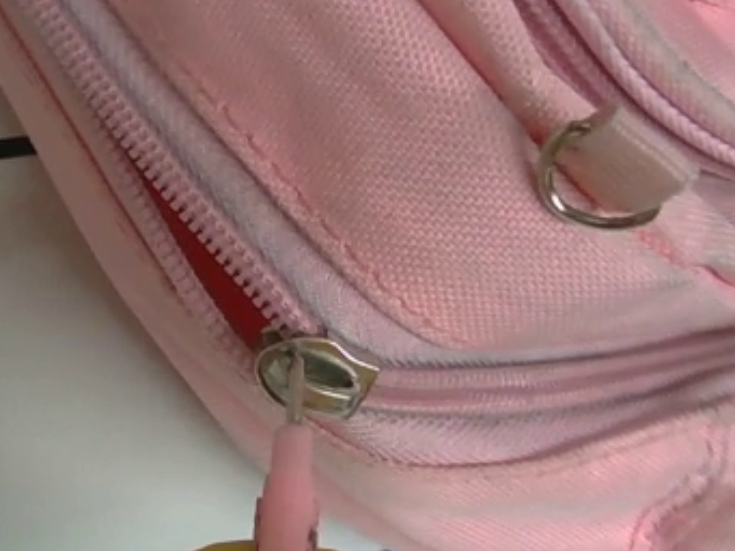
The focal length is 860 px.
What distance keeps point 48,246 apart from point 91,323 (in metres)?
0.02

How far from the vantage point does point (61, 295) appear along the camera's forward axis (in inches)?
5.83

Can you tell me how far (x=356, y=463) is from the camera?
0.13 m

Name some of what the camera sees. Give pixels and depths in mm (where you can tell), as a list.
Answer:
- metal slider (315, 373): 106 mm
- metal ring (583, 175)

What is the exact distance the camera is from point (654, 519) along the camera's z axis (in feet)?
0.50

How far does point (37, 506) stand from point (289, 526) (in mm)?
74

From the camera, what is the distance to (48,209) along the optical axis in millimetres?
151

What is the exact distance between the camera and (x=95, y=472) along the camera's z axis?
0.14 metres

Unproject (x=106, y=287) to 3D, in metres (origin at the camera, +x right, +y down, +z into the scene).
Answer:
(-0.049, 0.002, 0.154)

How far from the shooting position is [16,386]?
13.8 cm

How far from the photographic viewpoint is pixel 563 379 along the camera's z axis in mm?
132

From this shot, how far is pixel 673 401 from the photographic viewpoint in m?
0.14

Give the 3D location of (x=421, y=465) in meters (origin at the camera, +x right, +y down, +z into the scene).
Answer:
(0.008, 0.028, 0.127)
